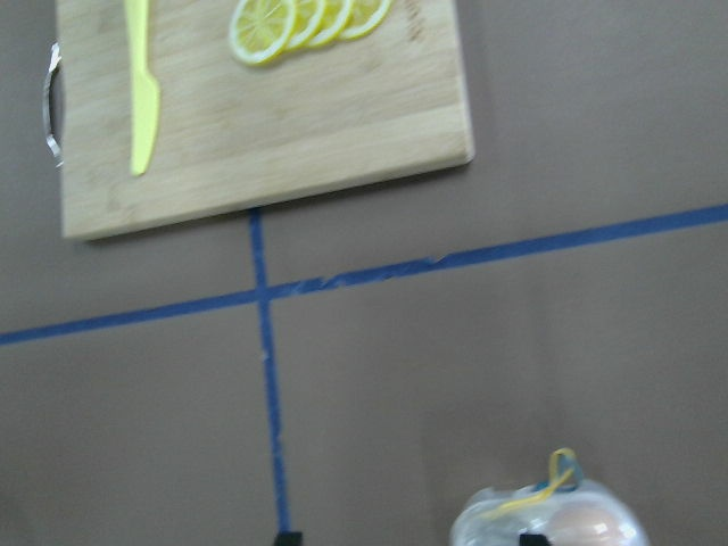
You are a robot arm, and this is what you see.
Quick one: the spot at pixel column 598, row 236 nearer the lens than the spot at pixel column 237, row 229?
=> yes
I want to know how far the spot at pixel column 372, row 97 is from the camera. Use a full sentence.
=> The spot at pixel column 372, row 97 has a depth from the camera of 13.9 in.
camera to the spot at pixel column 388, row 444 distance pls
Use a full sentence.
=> The spot at pixel column 388, row 444 sits 14.3 in from the camera.
